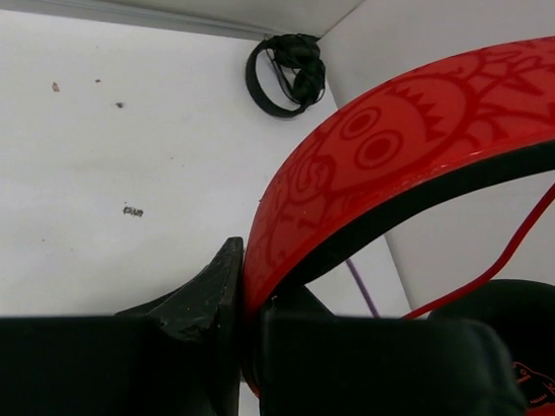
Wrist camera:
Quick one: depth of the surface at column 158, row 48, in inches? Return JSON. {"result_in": 26.6}
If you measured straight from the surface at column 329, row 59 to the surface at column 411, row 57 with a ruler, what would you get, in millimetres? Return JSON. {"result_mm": 222}
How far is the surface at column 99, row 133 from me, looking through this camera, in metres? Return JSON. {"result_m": 0.566}
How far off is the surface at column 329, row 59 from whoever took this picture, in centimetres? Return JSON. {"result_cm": 97.5}
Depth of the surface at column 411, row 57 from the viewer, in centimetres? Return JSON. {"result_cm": 82.0}
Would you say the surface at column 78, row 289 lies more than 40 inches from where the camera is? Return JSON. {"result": false}
